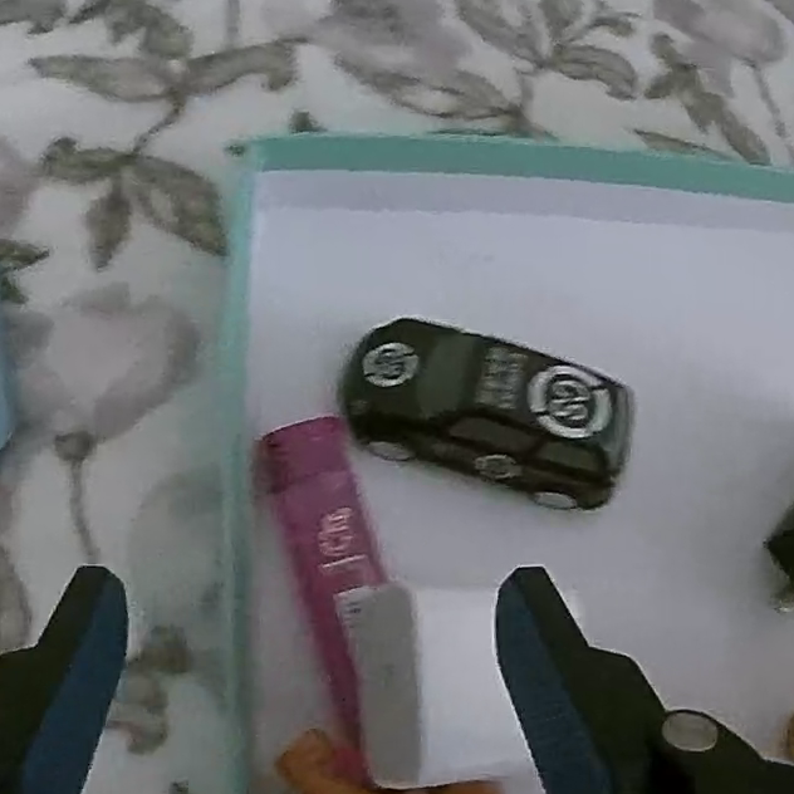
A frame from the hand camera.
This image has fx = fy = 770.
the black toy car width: 0.032 m
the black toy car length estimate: 0.070 m
